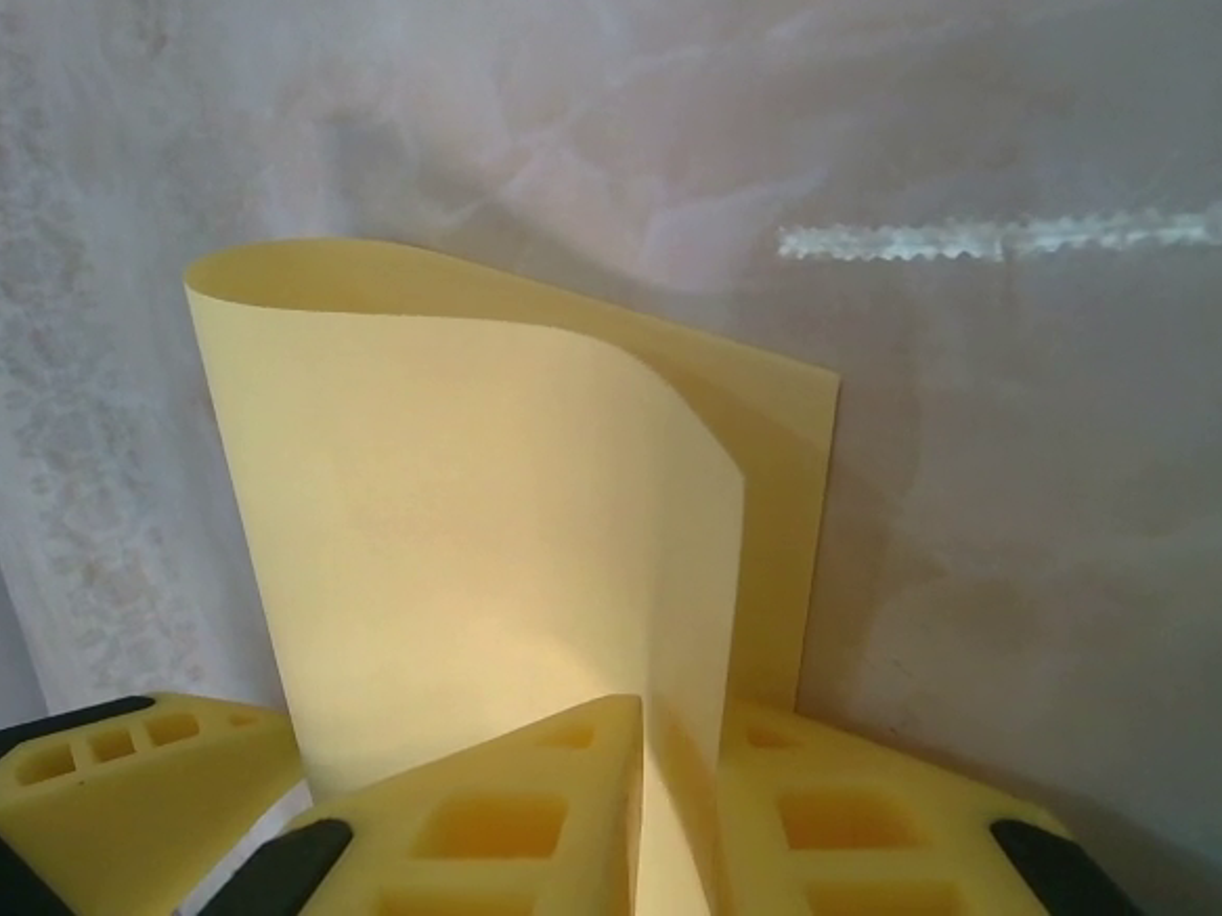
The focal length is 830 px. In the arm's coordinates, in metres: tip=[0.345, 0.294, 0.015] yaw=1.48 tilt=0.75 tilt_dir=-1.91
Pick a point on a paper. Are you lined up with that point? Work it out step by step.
Paper: pixel (493, 470)
Going straight down, the gripper lands at: (674, 733)
Offset right in the image ~ -0.026 m
Offset up in the image ~ 0.027 m
Image right, in the arm's axes = (cos(yaw), sin(yaw)) = (cos(1.48), sin(1.48)) = (0.091, 0.996)
Image up, in the arm's axes = (-sin(yaw), cos(yaw)) = (-0.996, 0.091)
Move = offset right * image right + offset up * image up = -0.026 * (0.091, 0.996) + 0.027 * (-0.996, 0.091) = (-0.029, -0.023) m
Goal = tip + move = (0.345, 0.294) + (-0.029, -0.023) = (0.316, 0.271) m
Length of the move = sqrt((-0.029)**2 + (-0.023)**2) = 0.037 m
Lined up (within 0.02 m)? 0.037 >= 0.02, so no
